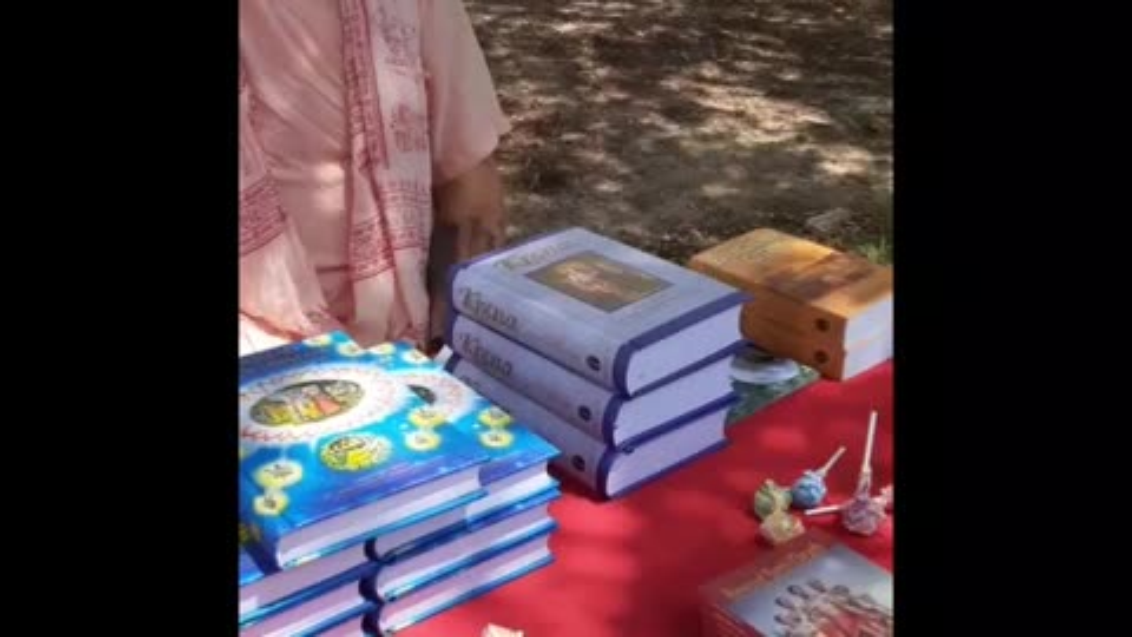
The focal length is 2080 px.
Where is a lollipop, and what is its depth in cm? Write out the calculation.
Location: (866, 458)
Edge pixels: (861, 491), (873, 411)
Apparent size = sqrt((873 - 861)^2 + (491 - 411)^2) = 81 px
Physical size: about 6.0 cm
Distance from the camera = focal length * physical size / apparent size = 2080 * 6.0 / 81 = 154.1 cm
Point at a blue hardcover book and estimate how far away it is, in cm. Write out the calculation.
Location: (600, 307)
Edge pixels: (451, 279), (741, 336)
Apparent size = sqrt((741 - 451)^2 + (336 - 279)^2) = 296 px
Physical size: about 22.6 cm
Distance from the camera = focal length * physical size / apparent size = 2080 * 22.6 / 296 = 158.8 cm
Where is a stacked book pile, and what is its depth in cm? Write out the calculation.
Location: (600, 352)
Edge pixels: (451, 281), (725, 414)
Apparent size = sqrt((725 - 451)^2 + (414 - 281)^2) = 305 px
Physical size: about 23.2 cm
Distance from the camera = focal length * physical size / apparent size = 2080 * 23.2 / 305 = 158.2 cm
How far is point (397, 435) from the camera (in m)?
1.44
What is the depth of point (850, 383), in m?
1.76
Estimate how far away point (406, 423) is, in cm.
146.1
